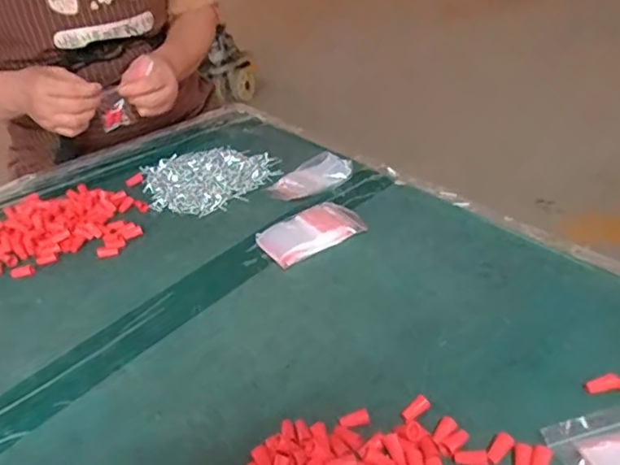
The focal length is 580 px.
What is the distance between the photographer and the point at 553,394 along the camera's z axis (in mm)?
446

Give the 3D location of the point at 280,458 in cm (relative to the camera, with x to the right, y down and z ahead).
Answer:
(-2.1, 15.9, 40.5)

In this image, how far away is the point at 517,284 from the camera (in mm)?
566

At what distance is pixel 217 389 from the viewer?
1.582 ft

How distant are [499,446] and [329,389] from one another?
13.6 cm

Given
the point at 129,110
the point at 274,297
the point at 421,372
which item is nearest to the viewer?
the point at 421,372

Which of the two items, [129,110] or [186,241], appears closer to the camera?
[186,241]

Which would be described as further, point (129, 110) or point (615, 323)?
point (129, 110)

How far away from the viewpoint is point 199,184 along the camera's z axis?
76.1 cm

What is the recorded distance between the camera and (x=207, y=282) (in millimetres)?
610

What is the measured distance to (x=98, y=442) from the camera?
45.0cm

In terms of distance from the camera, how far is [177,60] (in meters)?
1.01

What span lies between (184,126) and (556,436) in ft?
2.58

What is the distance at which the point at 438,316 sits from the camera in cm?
53.9

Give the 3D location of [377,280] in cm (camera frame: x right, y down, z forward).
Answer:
(6.8, 4.9, 58.8)

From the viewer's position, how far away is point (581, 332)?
50.0cm

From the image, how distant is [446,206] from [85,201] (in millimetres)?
458

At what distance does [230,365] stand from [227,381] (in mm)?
19

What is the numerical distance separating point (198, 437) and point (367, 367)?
0.487ft

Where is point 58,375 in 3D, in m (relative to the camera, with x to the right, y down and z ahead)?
(-0.223, 0.128, 0.513)

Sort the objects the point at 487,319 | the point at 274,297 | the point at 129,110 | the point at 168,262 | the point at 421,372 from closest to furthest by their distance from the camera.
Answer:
the point at 421,372
the point at 487,319
the point at 274,297
the point at 168,262
the point at 129,110

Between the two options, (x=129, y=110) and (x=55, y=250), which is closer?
(x=55, y=250)

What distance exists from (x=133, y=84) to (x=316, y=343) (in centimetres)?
51.8
